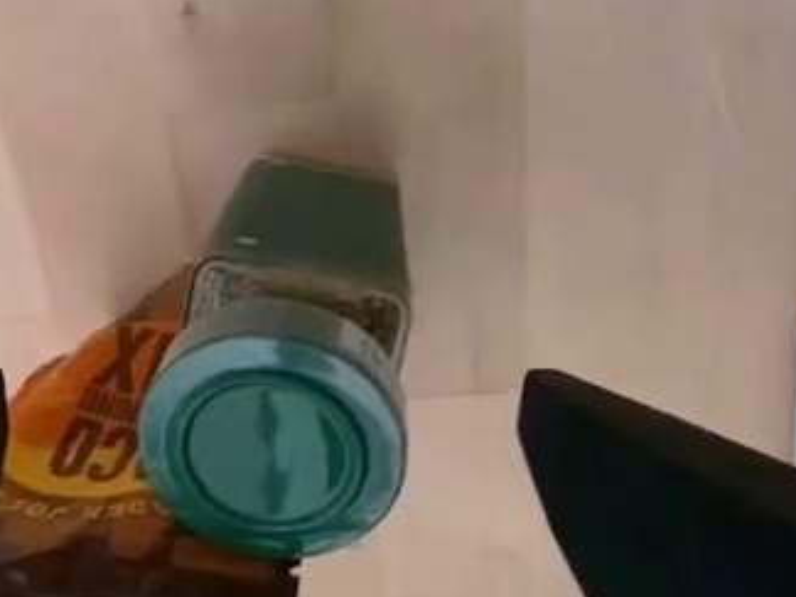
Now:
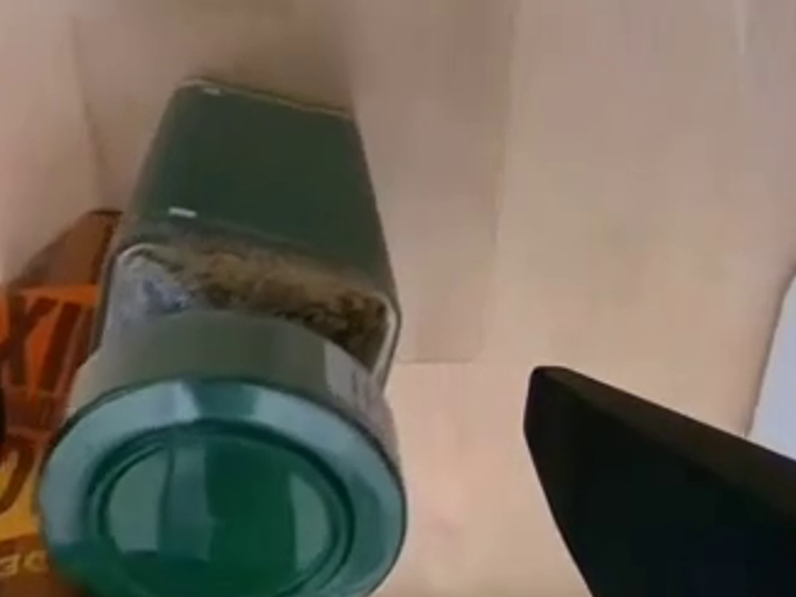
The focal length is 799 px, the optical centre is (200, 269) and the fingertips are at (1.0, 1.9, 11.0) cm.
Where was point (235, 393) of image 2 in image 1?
[277, 347]
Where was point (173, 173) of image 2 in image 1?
[240, 215]
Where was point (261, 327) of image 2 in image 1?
[297, 308]
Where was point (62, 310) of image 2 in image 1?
[160, 338]
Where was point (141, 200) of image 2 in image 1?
[217, 235]
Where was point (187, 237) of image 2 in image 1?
[248, 256]
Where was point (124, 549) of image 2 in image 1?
[200, 470]
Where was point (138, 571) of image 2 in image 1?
[211, 489]
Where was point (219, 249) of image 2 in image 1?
[272, 264]
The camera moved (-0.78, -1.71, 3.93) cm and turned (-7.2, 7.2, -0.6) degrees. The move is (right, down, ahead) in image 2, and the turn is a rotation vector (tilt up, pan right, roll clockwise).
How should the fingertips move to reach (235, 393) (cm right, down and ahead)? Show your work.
Match in image 1: (277, 347)
Lens distortion: small
With the camera's turn undone = (277, 347) rotated by (7.2, -7.2, 0.6) degrees = (176, 246)
Parallax in y = 246 - 393 = -147 px
Pixels from centre = 246 - 269 = -23 px
Depth = (focal length * move down - pixels from centre * move ahead) / parallax = (799 * (-1.71) - (-23) * 3.93) / (-147) = (-1366.29 - (-90.39)) / (-147) = -1275.9 / (-147) = 8.7 cm
Right of the camera = (x - centre x) * depth / focal length = (235 - 200) * 8.7 / 799 = 0.4 cm
Down from the camera = (y - centre y) * depth / focal length = (393 - 269) * 8.7 / 799 = 1.4 cm
Offset = (right, down, depth) - fingertips = (0.4, 1.4, 8.7) - (1.0, 1.9, 11.0) = (-0.6, -0.5, -2.3) cm
Between the fingers? maybe
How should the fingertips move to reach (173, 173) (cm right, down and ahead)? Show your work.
Match in image 1: (240, 215)
Lens distortion: small
With the camera's turn undone = (240, 215) rotated by (7.2, -7.2, 0.6) degrees = (140, 112)
Parallax in y = 112 - 173 = -61 px
Pixels from centre = 112 - 269 = -157 px
Depth = (focal length * move down - pixels from centre * move ahead) / parallax = (799 * (-1.71) - (-157) * 3.93) / (-61) = (-1366.29 - (-617.01)) / (-61) = -749.28 / (-61) = 12.3 cm
Right of the camera = (x - centre x) * depth / focal length = (173 - 200) * 12.3 / 799 = -0.4 cm
Down from the camera = (y - centre y) * depth / focal length = (173 - 269) * 12.3 / 799 = -1.5 cm
Offset = (right, down, depth) - fingertips = (-0.4, -1.5, 12.3) - (1.0, 1.9, 11.0) = (-1.4, -3.4, 1.3) cm
Between the fingers? no
